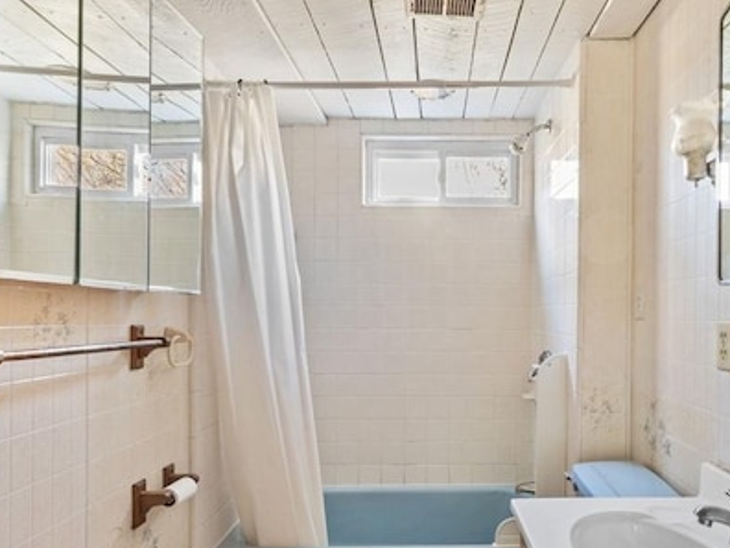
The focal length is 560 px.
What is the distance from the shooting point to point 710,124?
1269 millimetres

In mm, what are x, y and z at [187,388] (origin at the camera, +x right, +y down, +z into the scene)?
(-611, 408, 2055)

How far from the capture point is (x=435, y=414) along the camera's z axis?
278 cm

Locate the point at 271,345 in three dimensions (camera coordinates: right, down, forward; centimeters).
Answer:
(-33, 27, 209)

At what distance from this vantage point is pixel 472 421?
275 centimetres

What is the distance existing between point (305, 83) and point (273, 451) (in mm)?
1428

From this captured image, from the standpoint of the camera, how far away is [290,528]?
2.06 meters

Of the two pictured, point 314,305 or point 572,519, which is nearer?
point 572,519

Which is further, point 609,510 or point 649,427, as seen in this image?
point 649,427

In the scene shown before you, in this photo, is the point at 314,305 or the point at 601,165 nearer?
the point at 601,165

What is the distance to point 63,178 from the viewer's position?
4.46 ft

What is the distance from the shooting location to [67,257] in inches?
53.3

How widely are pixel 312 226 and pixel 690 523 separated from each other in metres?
2.23

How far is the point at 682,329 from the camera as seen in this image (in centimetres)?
146

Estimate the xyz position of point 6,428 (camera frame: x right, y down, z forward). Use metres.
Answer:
(-0.70, 0.31, 1.21)

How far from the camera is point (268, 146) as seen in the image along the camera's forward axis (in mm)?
2209

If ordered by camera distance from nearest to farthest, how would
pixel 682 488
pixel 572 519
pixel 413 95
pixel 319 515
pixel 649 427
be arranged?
pixel 572 519 < pixel 682 488 < pixel 649 427 < pixel 319 515 < pixel 413 95

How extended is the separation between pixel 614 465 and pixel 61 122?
1.76m

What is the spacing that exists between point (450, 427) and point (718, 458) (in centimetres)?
163

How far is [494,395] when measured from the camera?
108 inches

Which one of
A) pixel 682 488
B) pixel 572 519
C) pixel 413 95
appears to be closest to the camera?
pixel 572 519

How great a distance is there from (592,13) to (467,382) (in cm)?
172

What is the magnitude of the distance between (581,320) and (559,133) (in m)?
0.84
